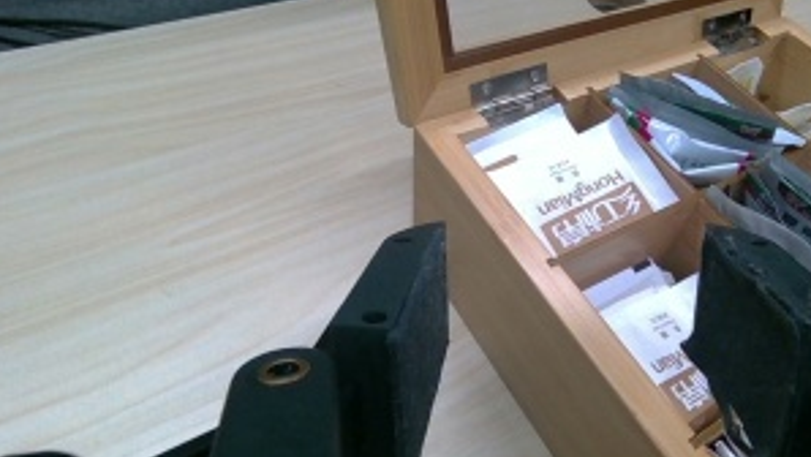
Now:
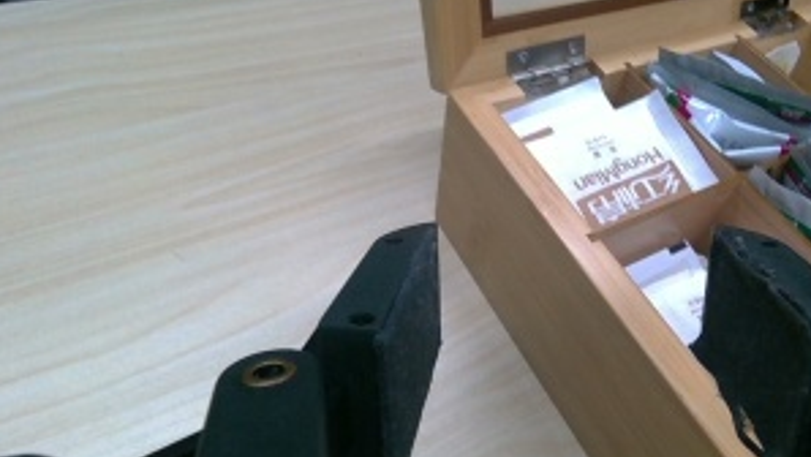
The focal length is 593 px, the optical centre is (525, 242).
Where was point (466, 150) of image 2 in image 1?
[433, 181]
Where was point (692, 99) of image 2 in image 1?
[652, 120]
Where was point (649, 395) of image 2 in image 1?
[608, 413]
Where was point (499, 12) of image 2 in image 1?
[460, 46]
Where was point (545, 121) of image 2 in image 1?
[510, 148]
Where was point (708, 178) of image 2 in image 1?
[669, 197]
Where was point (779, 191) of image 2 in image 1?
[735, 208]
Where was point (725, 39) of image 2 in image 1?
[686, 59]
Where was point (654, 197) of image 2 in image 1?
[615, 218]
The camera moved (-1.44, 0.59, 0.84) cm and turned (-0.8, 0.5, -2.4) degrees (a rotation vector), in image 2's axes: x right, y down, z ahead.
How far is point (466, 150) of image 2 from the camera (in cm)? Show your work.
Match in image 1: (433, 181)
Lens distortion: small
Without the rotation = (433, 181) rotated by (0.8, -0.5, 2.4) degrees = (430, 169)
Shift in x = 430 - 466 = -36 px
Pixels from centre = 430 - 525 = -95 px
Depth = (focal length * move right - pixels from centre * move ahead) / shift = (593 * (-1.44) - (-95) * 0.84) / (-36) = (-853.92 - (-79.8)) / (-36) = -774.12 / (-36) = 21.5 cm
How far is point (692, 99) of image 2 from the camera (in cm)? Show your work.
Match in image 1: (652, 120)
Lens distortion: small
Without the rotation = (652, 120) rotated by (0.8, -0.5, 2.4) degrees = (652, 117)
Shift in x = 652 - 692 = -40 px
Pixels from centre = 652 - 525 = 127 px
Depth = (focal length * move right - pixels from centre * move ahead) / shift = (593 * (-1.44) - 127 * 0.84) / (-40) = (-853.92 - 106.68) / (-40) = -960.6 / (-40) = 24.0 cm
